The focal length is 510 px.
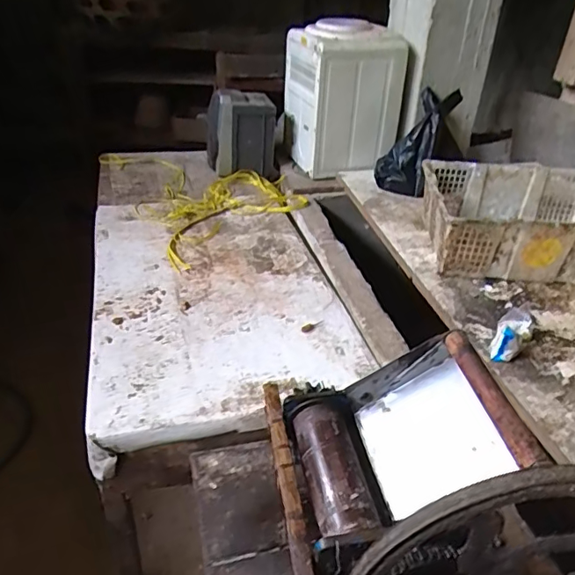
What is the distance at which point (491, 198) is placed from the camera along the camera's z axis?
1423mm

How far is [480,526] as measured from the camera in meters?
0.378

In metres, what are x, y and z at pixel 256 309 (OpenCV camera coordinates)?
(-0.069, 0.050, 1.128)

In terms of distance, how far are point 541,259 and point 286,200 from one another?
0.768 m

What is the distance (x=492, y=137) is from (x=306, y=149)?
2.635ft

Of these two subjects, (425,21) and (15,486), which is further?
(425,21)

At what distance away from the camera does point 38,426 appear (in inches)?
65.43

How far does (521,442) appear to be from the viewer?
42.3 cm

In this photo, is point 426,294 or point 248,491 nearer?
point 248,491

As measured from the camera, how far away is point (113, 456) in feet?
2.766

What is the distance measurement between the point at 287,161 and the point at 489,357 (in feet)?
3.582

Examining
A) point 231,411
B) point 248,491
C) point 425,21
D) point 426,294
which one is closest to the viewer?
point 248,491

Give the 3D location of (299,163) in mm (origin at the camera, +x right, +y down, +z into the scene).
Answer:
(41, -424, 1750)

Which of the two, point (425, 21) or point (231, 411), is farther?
point (425, 21)

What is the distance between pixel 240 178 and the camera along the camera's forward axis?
1.719m

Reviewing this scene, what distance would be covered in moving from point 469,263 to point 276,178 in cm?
86.4

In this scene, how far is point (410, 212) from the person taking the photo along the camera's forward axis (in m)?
1.497

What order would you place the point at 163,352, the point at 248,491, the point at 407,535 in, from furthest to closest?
the point at 163,352 → the point at 248,491 → the point at 407,535

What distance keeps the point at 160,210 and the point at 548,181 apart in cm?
109.5

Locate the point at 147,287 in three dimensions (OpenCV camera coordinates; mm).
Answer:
(-325, -1, 1181)

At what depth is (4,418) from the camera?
1628mm

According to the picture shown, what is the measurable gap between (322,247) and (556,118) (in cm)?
105.7

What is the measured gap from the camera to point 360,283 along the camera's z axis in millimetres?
1219
